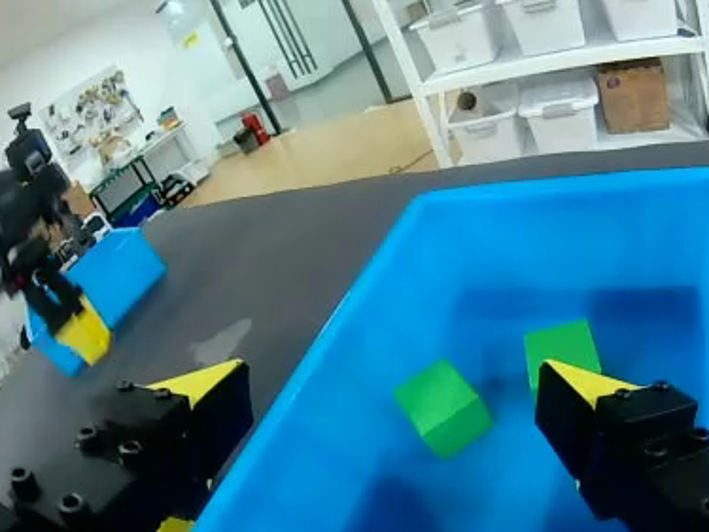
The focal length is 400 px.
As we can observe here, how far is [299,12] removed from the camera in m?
3.085

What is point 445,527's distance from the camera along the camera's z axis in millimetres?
146

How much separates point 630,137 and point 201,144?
175.58 inches

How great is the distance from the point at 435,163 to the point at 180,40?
12.227ft

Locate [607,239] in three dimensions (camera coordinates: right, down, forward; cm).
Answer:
(12.5, -1.1, 17.0)

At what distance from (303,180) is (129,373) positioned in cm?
248.9

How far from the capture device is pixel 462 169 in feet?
1.244

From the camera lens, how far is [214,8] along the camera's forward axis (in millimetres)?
3353

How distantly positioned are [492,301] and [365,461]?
0.390ft

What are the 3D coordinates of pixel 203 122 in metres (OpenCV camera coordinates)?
(-1.890, -1.689, 4.412)

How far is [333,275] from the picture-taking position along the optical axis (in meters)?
0.341

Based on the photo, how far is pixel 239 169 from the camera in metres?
3.838

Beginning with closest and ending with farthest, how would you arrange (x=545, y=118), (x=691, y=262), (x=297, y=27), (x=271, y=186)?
1. (x=691, y=262)
2. (x=545, y=118)
3. (x=271, y=186)
4. (x=297, y=27)

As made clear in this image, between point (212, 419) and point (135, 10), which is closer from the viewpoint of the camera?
point (212, 419)

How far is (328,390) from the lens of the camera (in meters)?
0.164

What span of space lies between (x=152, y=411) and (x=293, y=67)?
4000 millimetres

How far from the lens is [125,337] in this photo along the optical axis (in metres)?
0.433

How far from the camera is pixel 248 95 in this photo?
3998 millimetres

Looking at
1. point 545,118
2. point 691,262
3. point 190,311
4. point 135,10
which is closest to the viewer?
point 691,262

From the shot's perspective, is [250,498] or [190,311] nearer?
[250,498]

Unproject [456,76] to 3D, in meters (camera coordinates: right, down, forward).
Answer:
(0.349, -0.667, 1.266)

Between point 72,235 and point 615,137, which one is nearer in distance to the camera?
point 615,137

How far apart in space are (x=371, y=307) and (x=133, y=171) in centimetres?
444.3
